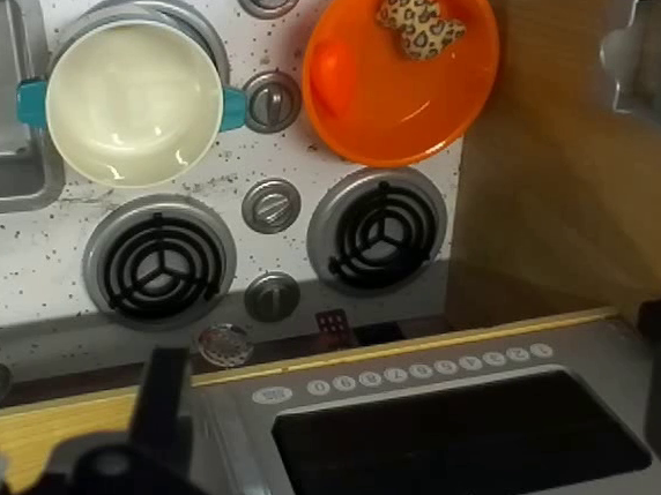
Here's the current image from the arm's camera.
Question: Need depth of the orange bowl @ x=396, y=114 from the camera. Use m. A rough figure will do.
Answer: From the viewpoint of this photo, the orange bowl @ x=396, y=114 is 0.72 metres away.

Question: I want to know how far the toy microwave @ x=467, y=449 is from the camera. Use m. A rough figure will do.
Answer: Relative to the camera, the toy microwave @ x=467, y=449 sits at a depth of 0.49 metres.

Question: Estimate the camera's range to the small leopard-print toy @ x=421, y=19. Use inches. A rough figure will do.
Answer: The small leopard-print toy @ x=421, y=19 is at a depth of 27 inches.

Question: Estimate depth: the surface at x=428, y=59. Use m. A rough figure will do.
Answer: The distance from the camera to the surface at x=428, y=59 is 0.70 metres.

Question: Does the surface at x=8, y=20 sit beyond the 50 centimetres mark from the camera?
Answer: yes

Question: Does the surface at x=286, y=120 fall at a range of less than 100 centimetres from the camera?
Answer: yes

